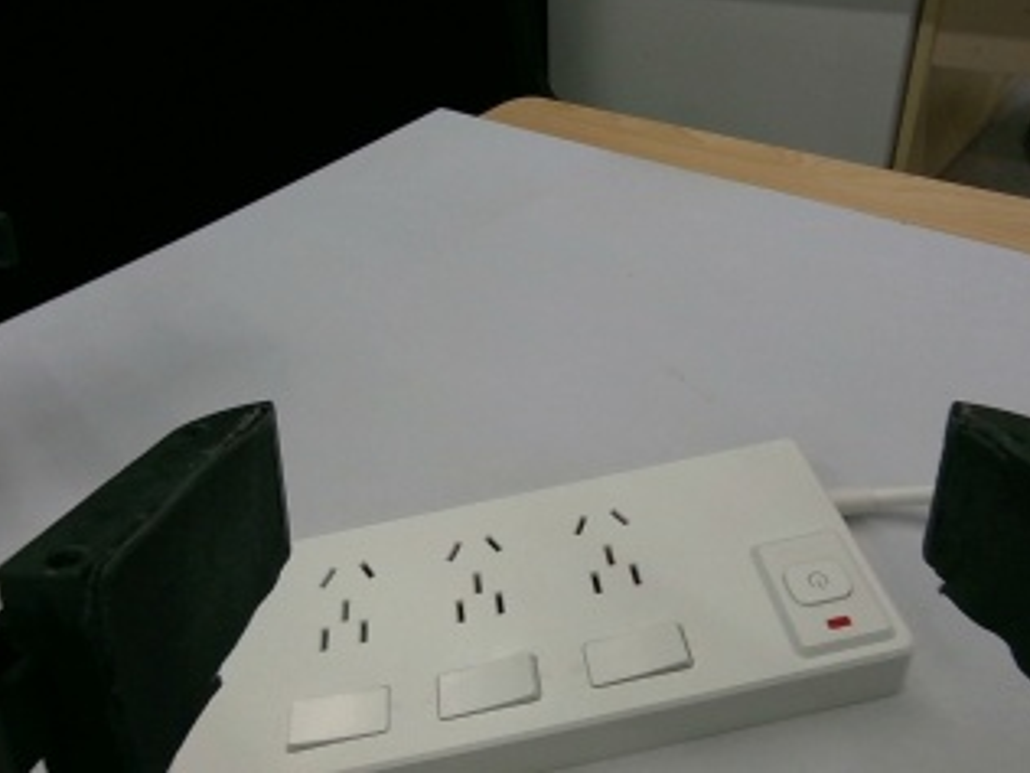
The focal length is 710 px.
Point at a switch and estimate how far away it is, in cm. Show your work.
Position in the image: (640, 653)
Edge pixels: (587, 668), (685, 643)
Apparent span = √((685 − 587)² + (668 − 643)²) = 101 px
Real span ≈ 2.9 cm
Distance = focal length × real span / apparent span = 710 × 2.9 / 101 = 20.4 cm
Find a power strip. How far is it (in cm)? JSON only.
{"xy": [572, 624], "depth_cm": 21.5}
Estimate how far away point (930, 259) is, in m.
0.37
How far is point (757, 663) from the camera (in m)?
0.20
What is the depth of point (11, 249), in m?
0.32
